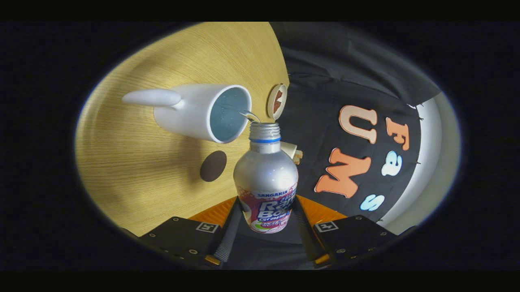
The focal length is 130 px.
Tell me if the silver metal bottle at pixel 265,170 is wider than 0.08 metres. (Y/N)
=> N
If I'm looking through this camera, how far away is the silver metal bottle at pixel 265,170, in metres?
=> The camera is 0.105 metres from the silver metal bottle at pixel 265,170.
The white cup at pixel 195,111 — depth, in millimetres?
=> Maybe 111 millimetres.
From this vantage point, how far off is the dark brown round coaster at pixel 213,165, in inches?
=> The camera is 12.7 inches from the dark brown round coaster at pixel 213,165.
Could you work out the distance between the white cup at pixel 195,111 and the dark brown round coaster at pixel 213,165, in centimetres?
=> I'd say 23.9 centimetres.
